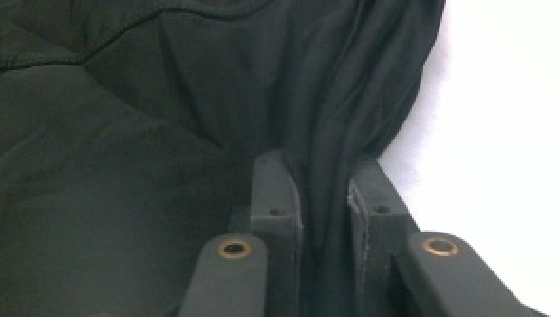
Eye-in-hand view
From the lens, the point at 422,242 is about 6.8 centimetres away.
In camera coordinates, the point at 18,90 has a depth of 16.5 centimetres.
Behind the point at 371,224, at a greater camera distance, sits the point at 242,192, by 4.6 centimetres.
The depth of the point at 240,59 is 14.3 centimetres.
